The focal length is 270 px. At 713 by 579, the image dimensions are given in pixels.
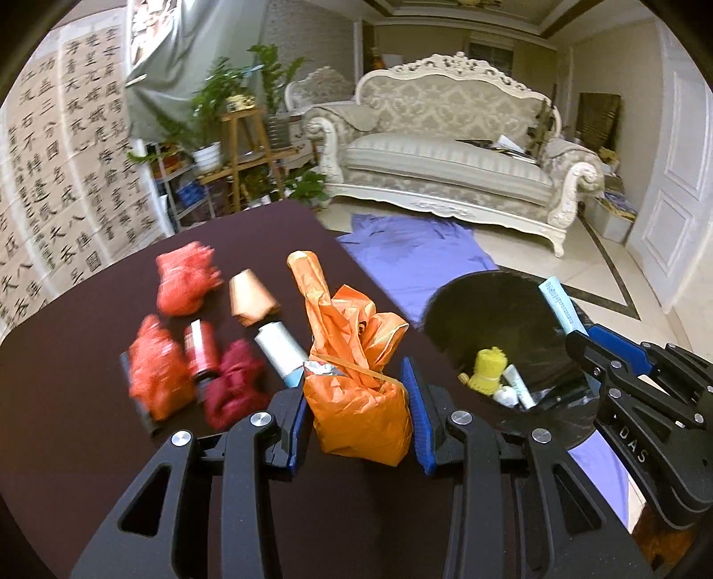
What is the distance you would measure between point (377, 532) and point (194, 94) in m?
1.578

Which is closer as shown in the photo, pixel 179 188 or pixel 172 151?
pixel 172 151

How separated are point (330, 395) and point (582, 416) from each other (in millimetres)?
311

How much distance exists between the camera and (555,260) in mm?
1326

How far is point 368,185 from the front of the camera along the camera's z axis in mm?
1571

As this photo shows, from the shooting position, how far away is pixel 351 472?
128 millimetres

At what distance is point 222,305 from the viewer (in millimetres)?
226

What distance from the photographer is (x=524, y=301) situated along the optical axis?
1.203ft

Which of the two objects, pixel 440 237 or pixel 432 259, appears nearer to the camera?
pixel 432 259

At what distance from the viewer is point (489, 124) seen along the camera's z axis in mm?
1497

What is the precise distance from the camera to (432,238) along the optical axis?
1.435 m

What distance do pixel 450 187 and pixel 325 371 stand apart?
1.550 meters

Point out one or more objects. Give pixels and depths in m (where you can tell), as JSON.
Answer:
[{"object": "orange bag", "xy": [359, 397], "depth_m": 0.081}, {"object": "blue-tipped tube", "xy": [281, 352], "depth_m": 0.178}, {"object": "tan wrapper", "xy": [252, 296], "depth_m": 0.203}, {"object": "dark table", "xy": [89, 446]}]

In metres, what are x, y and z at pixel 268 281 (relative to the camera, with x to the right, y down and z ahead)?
(-0.088, -0.018, 0.249)

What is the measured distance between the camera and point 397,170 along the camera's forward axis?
4.643 feet

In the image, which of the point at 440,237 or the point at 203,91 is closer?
the point at 203,91

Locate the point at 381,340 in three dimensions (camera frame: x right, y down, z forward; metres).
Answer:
(0.009, 0.017, 0.114)

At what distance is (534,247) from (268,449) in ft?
5.795
